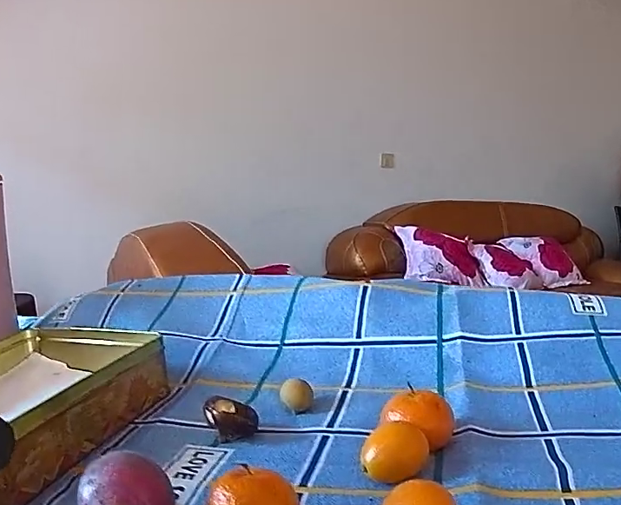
(1) Point (94,148) is how far from the camera?
1. 552cm
2. 254cm
Solution: 2
(2) Estimate the distance from the camera to point (400,247).
1. 61cm
2. 278cm
3. 130cm
4. 591cm
Solution: 2
(3) Going by depth from the camera, is point (427,402) the nearer one relative to point (80,233)?
1. Yes
2. No
Solution: 1
(4) In this picture, how far from the camera is point (300,93)?
1. 608cm
2. 1257cm
3. 294cm
4. 2597cm
Solution: 3
(5) Measure how far point (80,233) and point (427,402) are from each other.
1. 374cm
2. 121cm
3. 257cm
4. 176cm
Solution: 3
(6) Say the depth of point (406,106).
1. 150cm
2. 70cm
3. 322cm
Solution: 3
